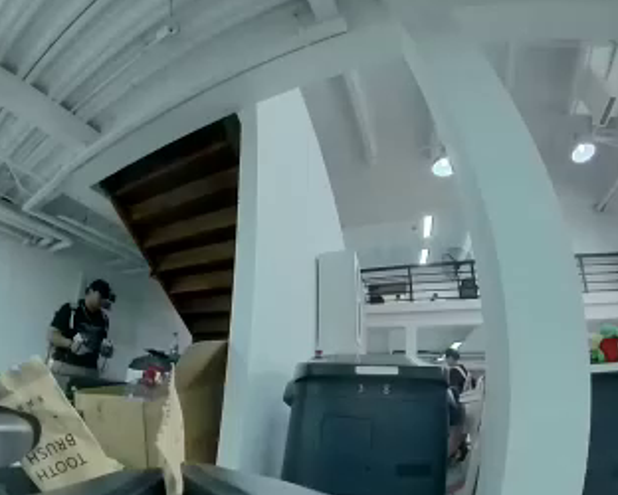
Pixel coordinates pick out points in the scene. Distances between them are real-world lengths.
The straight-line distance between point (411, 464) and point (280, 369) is 0.69 meters.
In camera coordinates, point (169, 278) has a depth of 2.65 meters.
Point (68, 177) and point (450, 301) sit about 6.56 meters from each other.
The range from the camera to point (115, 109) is 1.68 meters.
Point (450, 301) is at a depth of 6.19 meters.
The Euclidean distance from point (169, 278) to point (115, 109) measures 1.60 meters.
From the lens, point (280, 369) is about 1.31 meters away.
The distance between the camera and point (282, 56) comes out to 1.40 meters.
